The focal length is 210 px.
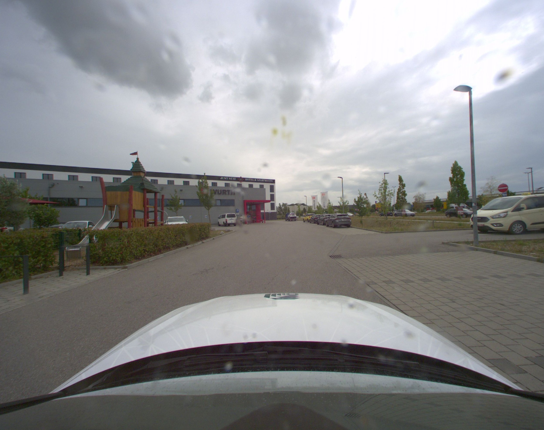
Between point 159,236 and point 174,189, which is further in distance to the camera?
point 174,189

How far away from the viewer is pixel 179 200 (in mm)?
30411

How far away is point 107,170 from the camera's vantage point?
5395 centimetres

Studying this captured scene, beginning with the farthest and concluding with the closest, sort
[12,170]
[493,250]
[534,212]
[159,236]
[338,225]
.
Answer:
1. [12,170]
2. [338,225]
3. [534,212]
4. [159,236]
5. [493,250]

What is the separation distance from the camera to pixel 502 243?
770 cm

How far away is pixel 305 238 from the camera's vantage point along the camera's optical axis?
13278mm

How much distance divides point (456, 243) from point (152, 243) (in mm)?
11789

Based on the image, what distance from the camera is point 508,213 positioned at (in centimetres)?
1009

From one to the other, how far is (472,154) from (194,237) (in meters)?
13.3

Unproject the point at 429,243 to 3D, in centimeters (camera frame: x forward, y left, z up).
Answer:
(876, -671, -120)

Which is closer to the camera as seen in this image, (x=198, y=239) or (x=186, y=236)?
(x=186, y=236)

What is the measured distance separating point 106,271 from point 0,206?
3.15 m

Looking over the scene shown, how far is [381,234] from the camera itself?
1330cm

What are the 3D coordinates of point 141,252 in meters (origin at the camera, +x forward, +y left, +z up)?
(7.65, 4.65, -1.30)

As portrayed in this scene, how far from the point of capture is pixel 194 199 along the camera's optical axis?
3525cm

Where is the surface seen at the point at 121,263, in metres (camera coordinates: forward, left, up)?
(6.80, 4.75, -1.50)

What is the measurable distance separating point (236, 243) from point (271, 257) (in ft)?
16.0

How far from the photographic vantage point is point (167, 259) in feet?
25.5

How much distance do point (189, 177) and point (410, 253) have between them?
64.1 metres

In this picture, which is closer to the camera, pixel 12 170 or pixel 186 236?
pixel 186 236

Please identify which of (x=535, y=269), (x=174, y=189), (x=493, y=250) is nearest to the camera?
(x=535, y=269)

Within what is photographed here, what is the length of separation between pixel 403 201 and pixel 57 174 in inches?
2870

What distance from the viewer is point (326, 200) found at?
48.8 meters
